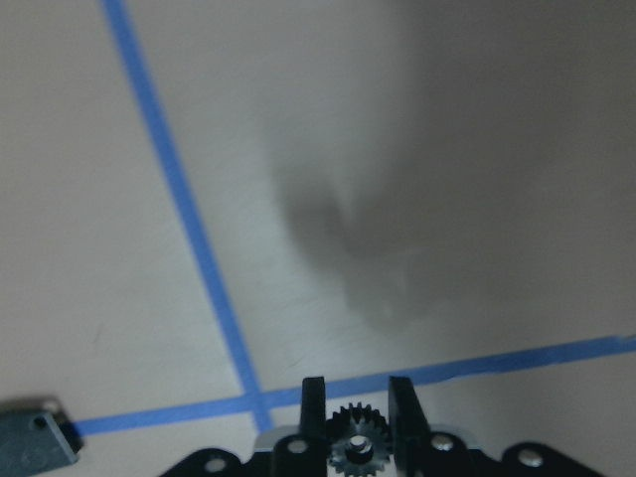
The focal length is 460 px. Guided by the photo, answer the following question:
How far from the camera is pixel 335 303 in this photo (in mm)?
219

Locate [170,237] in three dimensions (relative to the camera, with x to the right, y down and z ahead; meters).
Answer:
(-0.071, -0.002, 0.218)

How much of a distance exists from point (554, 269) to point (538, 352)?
0.134 ft

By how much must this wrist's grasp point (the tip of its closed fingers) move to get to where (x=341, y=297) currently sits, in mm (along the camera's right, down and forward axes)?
(-3, -30, 58)

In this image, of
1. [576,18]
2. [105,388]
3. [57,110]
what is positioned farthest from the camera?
[105,388]

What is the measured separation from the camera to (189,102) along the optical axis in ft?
0.659

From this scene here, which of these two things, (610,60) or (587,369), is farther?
(587,369)

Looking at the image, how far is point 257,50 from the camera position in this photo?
0.633 ft

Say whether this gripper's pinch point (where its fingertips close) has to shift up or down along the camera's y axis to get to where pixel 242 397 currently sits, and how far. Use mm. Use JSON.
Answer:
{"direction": "down", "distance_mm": 24}

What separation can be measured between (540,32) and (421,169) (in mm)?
69

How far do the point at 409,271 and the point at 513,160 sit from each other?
0.214 ft

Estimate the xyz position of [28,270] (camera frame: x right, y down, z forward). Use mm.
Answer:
(-146, 15, 229)

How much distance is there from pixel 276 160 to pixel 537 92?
4.39 inches

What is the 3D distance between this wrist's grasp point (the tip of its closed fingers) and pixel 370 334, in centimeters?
6.4

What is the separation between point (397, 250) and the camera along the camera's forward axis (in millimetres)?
210

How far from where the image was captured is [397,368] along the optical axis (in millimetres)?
225

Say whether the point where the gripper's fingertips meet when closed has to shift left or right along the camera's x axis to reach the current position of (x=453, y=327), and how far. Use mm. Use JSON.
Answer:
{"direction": "right", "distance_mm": 50}

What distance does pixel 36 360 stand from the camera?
0.795 feet

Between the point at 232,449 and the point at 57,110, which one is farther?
the point at 232,449

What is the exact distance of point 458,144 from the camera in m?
0.195

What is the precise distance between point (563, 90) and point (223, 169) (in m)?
0.147

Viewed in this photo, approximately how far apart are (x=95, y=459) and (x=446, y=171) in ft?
0.794

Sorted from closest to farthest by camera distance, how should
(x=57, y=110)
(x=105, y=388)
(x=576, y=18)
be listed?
(x=576, y=18), (x=57, y=110), (x=105, y=388)

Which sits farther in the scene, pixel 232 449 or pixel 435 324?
pixel 232 449

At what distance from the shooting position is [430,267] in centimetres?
21.0

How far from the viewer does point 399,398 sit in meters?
0.140

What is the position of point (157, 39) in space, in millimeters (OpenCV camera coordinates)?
(-69, -85, 195)
